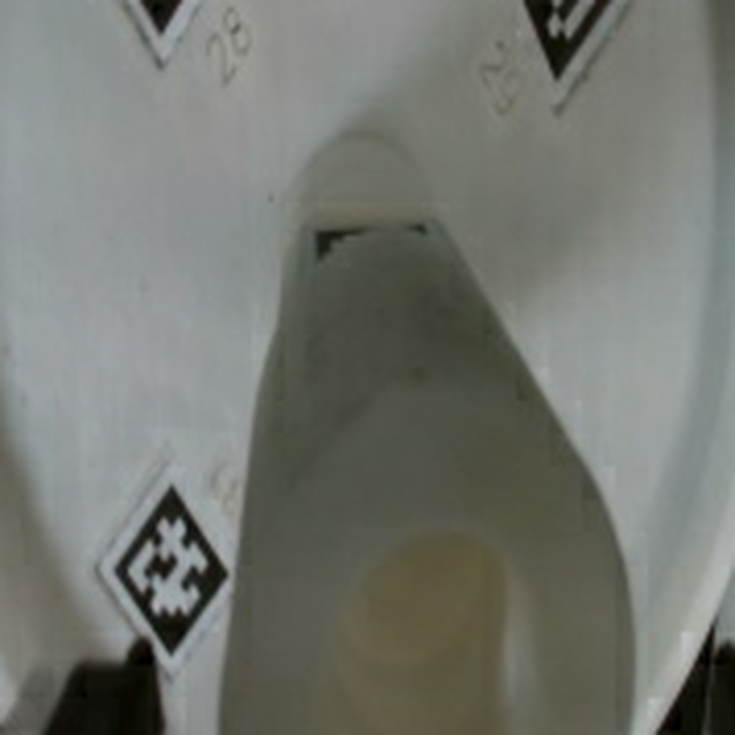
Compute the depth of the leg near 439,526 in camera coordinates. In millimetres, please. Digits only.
64
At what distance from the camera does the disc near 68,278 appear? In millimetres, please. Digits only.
153
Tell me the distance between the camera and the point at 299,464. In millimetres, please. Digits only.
64
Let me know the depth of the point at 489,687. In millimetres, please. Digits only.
80
